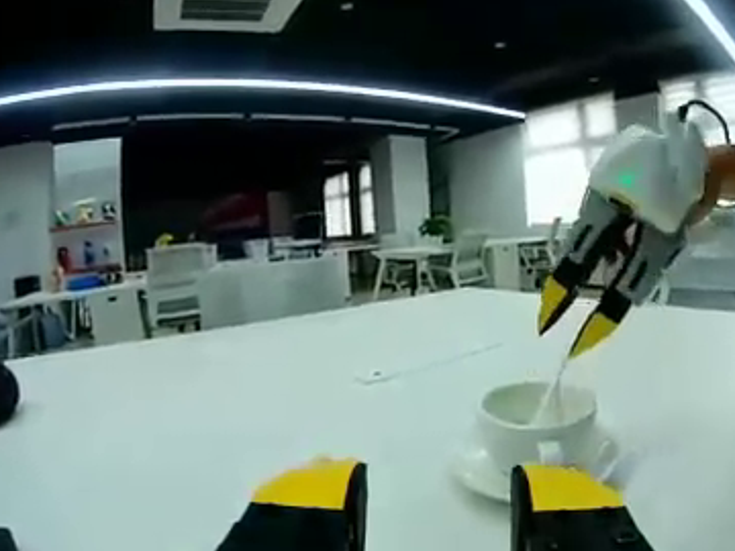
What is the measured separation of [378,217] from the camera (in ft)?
20.441

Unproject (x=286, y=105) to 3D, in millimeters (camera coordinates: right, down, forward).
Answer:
(-1021, -2037, 4881)

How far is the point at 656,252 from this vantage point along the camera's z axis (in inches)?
10.73

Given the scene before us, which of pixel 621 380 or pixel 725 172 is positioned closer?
pixel 725 172

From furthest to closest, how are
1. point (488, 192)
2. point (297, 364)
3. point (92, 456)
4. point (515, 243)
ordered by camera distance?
point (488, 192) → point (515, 243) → point (297, 364) → point (92, 456)

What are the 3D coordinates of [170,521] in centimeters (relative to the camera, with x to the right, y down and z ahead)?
(-17.5, 20.6, 29.7)

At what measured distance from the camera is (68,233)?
3.196m

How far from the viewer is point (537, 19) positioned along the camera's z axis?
112.44 inches

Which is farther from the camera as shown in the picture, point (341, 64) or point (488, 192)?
point (488, 192)

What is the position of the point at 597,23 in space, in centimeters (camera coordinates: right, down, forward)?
(185.8, -215.1, 280.1)

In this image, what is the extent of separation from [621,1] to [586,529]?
11.954 ft

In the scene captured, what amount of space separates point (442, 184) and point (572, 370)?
6400 mm

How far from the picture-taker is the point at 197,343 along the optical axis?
942 millimetres

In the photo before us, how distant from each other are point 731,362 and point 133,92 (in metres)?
4.836

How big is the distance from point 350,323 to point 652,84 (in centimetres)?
486.8

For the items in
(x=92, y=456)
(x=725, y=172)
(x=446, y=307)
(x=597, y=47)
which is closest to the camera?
(x=725, y=172)

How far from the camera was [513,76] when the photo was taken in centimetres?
415.4

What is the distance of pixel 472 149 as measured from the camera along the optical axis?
6341 mm

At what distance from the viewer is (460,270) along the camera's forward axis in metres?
4.152

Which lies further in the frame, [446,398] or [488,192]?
[488,192]

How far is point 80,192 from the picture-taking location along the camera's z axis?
129.57 inches

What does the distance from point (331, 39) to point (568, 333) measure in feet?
10.695

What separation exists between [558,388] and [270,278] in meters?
1.011
